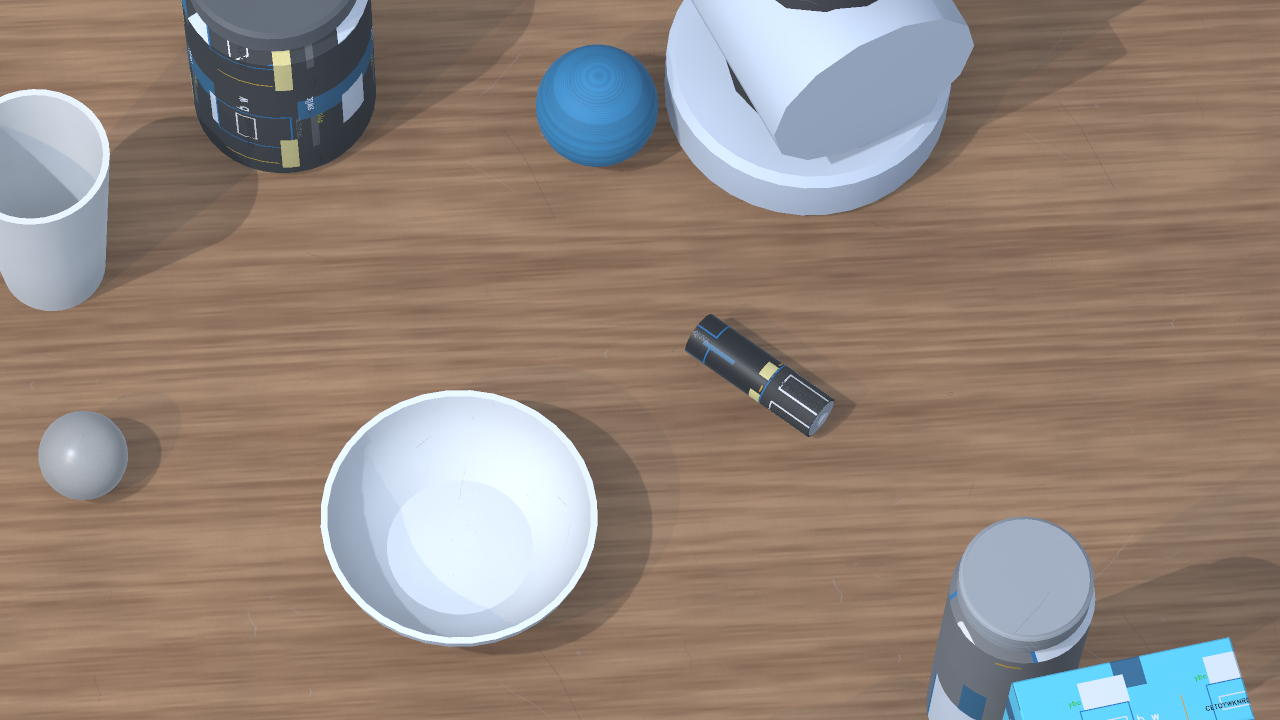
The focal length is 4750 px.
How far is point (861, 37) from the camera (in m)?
2.09
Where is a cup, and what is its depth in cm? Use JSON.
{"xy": [49, 182], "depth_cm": 216.4}
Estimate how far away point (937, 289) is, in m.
2.19
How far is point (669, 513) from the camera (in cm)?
214.0
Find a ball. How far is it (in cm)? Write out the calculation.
Pixel: (597, 105)
Opposite edges: (597, 44), (597, 166)
Apparent span = 166 - 44 = 122 px
True span ~ 5.6 cm
Depth = focal length * true span / apparent span = 4750 * 5.6 / 122 = 218.0 cm
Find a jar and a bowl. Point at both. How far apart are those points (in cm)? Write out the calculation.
Jar: at (1010, 617), depth ~ 195.9 cm
Bowl: at (459, 518), depth ~ 213.2 cm
Difference across the image ~ 23.6 cm
Depth difference = 213.2 - 195.9 = 17.3 cm
Total distance = sqrt(difference across the image**2 + depth difference**2) = sqrt(23.6**2 + 17.3**2) = 29.3 cm
